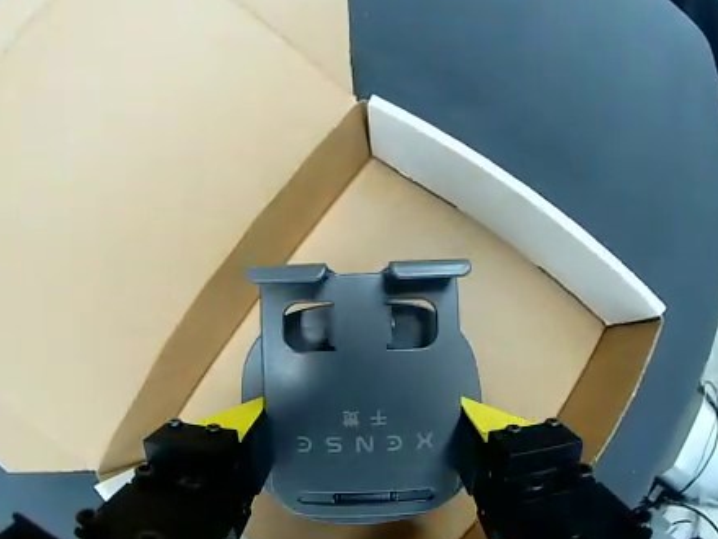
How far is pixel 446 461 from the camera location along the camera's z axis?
87 millimetres

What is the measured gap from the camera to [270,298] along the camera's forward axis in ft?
0.308

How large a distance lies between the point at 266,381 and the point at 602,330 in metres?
0.141

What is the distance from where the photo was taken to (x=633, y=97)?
15.6 cm

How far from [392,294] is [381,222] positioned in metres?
0.055

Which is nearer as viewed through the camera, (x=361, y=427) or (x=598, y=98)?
(x=361, y=427)

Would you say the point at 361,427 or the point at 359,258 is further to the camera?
the point at 359,258

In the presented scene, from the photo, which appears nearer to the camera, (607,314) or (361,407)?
(361,407)

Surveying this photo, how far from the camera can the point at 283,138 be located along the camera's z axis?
11.0cm

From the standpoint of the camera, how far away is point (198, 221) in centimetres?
10.4

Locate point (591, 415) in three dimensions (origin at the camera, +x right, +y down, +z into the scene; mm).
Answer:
(88, 55, 101)

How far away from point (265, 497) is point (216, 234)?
11.2 cm

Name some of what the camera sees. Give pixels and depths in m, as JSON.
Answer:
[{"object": "dark grey metal phone stand", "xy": [361, 402], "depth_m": 0.088}, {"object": "box floor", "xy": [522, 319], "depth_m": 0.130}, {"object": "open lid", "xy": [100, 204], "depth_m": 0.087}]

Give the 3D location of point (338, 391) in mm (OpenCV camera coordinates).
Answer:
(-6, 33, 89)

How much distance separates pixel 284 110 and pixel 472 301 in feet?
0.332

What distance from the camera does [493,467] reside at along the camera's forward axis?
0.065 metres

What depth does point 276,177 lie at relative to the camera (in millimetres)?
112

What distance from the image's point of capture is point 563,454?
58 mm
